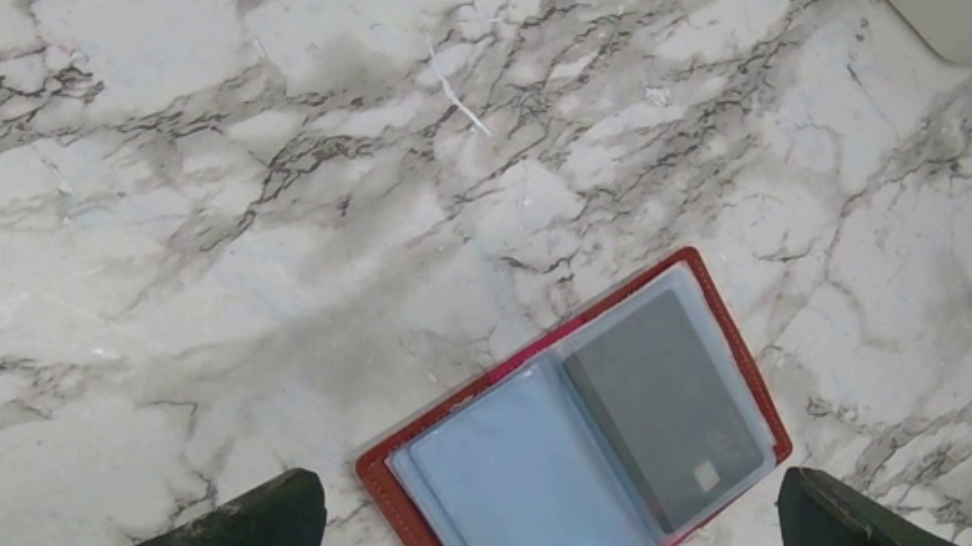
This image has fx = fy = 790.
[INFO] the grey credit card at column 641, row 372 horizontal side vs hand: Right.
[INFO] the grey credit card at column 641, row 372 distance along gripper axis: 11.9 centimetres.
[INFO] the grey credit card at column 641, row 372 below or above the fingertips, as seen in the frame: Above.
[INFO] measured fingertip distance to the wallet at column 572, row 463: 15.0 centimetres.
